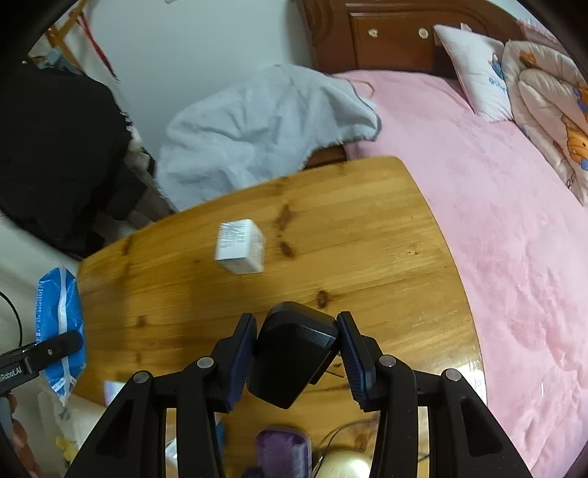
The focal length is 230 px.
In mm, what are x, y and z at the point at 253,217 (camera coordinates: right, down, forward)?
(-49, -39, 256)

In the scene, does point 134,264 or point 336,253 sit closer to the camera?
point 336,253

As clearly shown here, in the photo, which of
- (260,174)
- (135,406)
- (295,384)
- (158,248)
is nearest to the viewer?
(135,406)

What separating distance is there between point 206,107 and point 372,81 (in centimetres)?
45.3

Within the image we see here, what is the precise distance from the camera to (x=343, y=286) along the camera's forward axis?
202mm

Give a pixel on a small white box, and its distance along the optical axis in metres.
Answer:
(240, 246), 0.180 metres

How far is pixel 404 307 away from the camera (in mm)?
181

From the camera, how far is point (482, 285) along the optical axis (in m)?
0.251

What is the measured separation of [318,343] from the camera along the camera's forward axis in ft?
0.300

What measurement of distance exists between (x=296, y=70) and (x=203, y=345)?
60.0 centimetres

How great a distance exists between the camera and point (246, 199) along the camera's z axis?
26.9 centimetres

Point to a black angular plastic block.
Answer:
[294, 353]

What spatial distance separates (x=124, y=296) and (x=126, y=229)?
0.749 feet

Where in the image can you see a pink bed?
(496, 221)

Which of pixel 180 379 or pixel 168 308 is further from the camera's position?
pixel 168 308

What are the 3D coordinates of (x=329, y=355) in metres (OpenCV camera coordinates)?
(0.016, 0.048, 0.095)

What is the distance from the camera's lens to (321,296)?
0.665 ft

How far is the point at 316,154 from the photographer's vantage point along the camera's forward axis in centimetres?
41.5

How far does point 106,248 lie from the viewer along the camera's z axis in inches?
12.52

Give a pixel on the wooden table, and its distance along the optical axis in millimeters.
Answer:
[368, 235], 216 millimeters

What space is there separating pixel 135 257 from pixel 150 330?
12.3cm
